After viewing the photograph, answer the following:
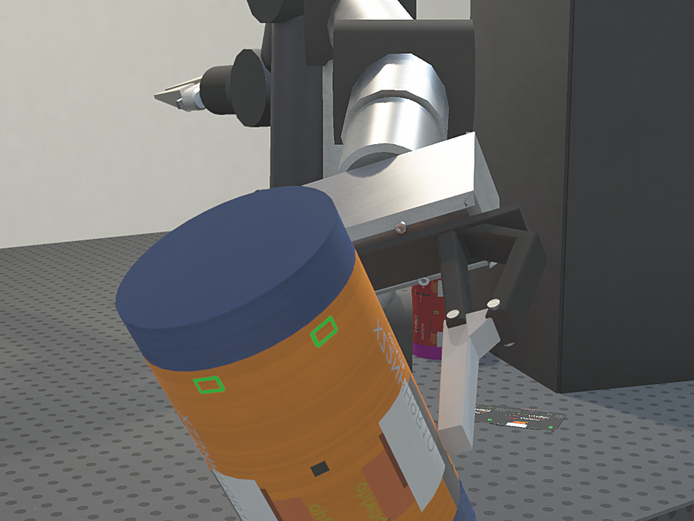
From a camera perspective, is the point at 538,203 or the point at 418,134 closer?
the point at 418,134

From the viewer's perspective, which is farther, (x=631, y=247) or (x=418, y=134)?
(x=631, y=247)

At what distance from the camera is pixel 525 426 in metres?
1.053

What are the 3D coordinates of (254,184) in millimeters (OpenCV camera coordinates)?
(-308, -252, 3788)

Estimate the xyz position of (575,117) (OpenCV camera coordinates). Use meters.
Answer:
(0.222, -0.139, 1.104)

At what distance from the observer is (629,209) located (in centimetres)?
114.0

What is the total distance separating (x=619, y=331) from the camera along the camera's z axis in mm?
1162

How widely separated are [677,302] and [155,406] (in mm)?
543

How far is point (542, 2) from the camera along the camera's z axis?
1.138 m

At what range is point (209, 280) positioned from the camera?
31.3cm

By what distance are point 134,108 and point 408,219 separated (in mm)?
3157

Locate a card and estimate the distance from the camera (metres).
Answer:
(518, 417), 1.078 metres

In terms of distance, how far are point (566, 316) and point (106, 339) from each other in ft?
1.834

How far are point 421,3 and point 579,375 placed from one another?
120.95 inches

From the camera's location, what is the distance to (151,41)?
3507 millimetres

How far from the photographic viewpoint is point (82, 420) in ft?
3.518

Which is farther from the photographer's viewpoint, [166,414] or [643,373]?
[643,373]

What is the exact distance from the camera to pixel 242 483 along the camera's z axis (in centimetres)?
32.9
